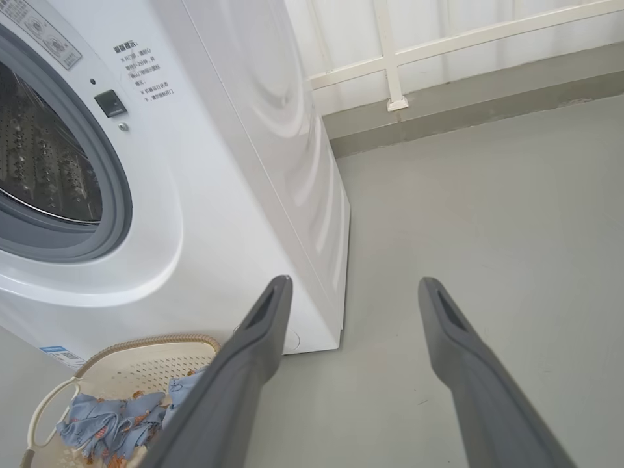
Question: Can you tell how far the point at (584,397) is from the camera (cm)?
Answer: 36.0 cm

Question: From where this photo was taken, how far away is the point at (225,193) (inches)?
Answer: 13.4 in

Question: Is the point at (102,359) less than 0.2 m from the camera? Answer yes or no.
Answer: No

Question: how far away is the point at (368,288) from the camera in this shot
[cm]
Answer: 62.4 cm

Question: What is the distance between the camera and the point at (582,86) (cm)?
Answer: 82.2 cm

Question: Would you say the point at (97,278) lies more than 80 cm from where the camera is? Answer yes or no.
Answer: No

